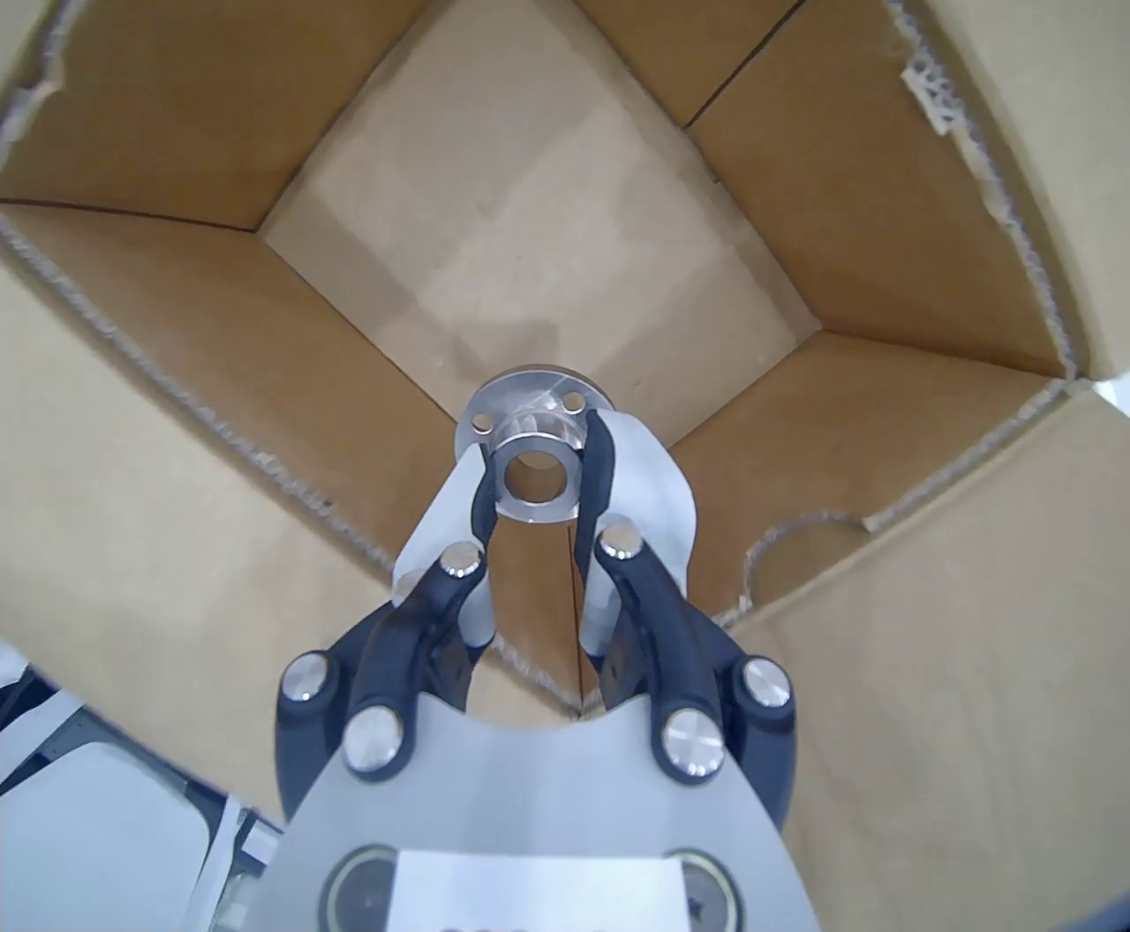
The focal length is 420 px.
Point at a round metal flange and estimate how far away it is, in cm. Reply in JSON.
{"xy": [531, 409], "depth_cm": 12.9}
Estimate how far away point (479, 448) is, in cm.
12.3
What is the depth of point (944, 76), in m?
0.10
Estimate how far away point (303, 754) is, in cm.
6.2
